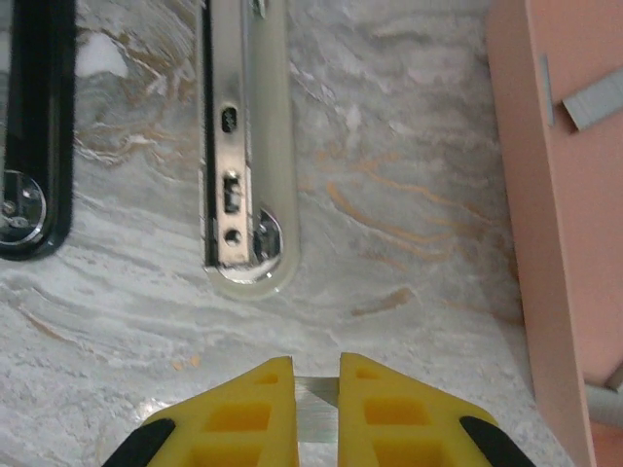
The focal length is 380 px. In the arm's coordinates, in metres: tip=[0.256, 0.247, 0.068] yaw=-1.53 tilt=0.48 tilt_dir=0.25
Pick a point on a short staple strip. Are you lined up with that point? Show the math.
Short staple strip: at (313, 413)
Going straight down, the gripper lands at: (331, 329)
Offset right in the image ~ -0.001 m
Offset up in the image ~ -0.012 m
Image right, in the arm's axes = (cos(yaw), sin(yaw)) = (cos(-1.53), sin(-1.53)) = (0.041, -0.999)
Image up, in the arm's axes = (-sin(yaw), cos(yaw)) = (0.999, 0.041)
Move = offset right * image right + offset up * image up = -0.001 * (0.041, -0.999) + (-0.012) * (0.999, 0.041) = (-0.012, 0.001) m
New position = tip + move = (0.256, 0.247) + (-0.012, 0.001) = (0.244, 0.248) m
Length of the move = sqrt((-0.012)**2 + 0.001**2) = 0.012 m
Lined up (within 0.02 m)? 0.012 < 0.02, so yes
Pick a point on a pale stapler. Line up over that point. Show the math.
Pale stapler: at (248, 146)
Going straight down, the gripper lands at: (331, 329)
Offset right in the image ~ -0.021 m
Offset up in the image ~ 0.064 m
Image right, in the arm's axes = (cos(yaw), sin(yaw)) = (cos(-1.53), sin(-1.53)) = (0.041, -0.999)
Image up, in the arm's axes = (-sin(yaw), cos(yaw)) = (0.999, 0.041)
Move = offset right * image right + offset up * image up = -0.021 * (0.041, -0.999) + 0.064 * (0.999, 0.041) = (0.063, 0.024) m
New position = tip + move = (0.256, 0.247) + (0.063, 0.024) = (0.319, 0.271) m
Length of the move = sqrt(0.063**2 + 0.024**2) = 0.067 m
Lined up before the move (within 0.02 m)? 0.067 >= 0.02, so no
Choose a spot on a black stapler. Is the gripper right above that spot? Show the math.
Black stapler: at (34, 126)
Going straight down, the gripper lands at: (331, 329)
Offset right in the image ~ -0.111 m
Offset up in the image ~ 0.080 m
Image right, in the arm's axes = (cos(yaw), sin(yaw)) = (cos(-1.53), sin(-1.53)) = (0.041, -0.999)
Image up, in the arm's axes = (-sin(yaw), cos(yaw)) = (0.999, 0.041)
Move = offset right * image right + offset up * image up = -0.111 * (0.041, -0.999) + 0.080 * (0.999, 0.041) = (0.075, 0.114) m
New position = tip + move = (0.256, 0.247) + (0.075, 0.114) = (0.331, 0.361) m
Length of the move = sqrt(0.075**2 + 0.114**2) = 0.136 m
Lined up (within 0.02 m)? 0.136 >= 0.02, so no
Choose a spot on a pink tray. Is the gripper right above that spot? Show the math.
Pink tray: at (556, 214)
Going straight down, the gripper lands at: (331, 329)
Offset right in the image ~ 0.063 m
Offset up in the image ~ 0.039 m
Image right, in the arm's axes = (cos(yaw), sin(yaw)) = (cos(-1.53), sin(-1.53)) = (0.041, -0.999)
Image up, in the arm's axes = (-sin(yaw), cos(yaw)) = (0.999, 0.041)
Move = offset right * image right + offset up * image up = 0.063 * (0.041, -0.999) + 0.039 * (0.999, 0.041) = (0.042, -0.061) m
New position = tip + move = (0.256, 0.247) + (0.042, -0.061) = (0.298, 0.186) m
Length of the move = sqrt(0.042**2 + (-0.061)**2) = 0.074 m
Lined up (within 0.02 m)? 0.074 >= 0.02, so no
